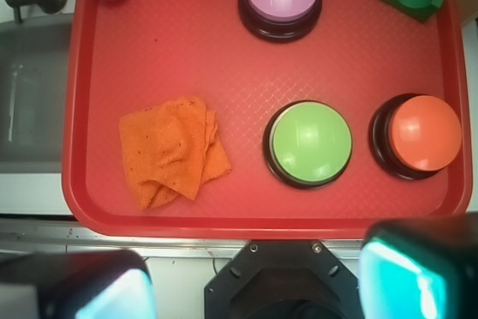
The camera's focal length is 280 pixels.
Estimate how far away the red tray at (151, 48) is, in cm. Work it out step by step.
Physical span: about 40.5 cm
Edge pixels: (67, 96), (466, 96)
Span in the image = 466 - 67 = 399 px
Distance from the camera = focal length * physical span / span in the image = 280 * 40.5 / 399 = 28.4 cm
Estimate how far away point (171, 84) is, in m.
0.286
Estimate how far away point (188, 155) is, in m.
0.267
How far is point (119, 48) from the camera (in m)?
0.288
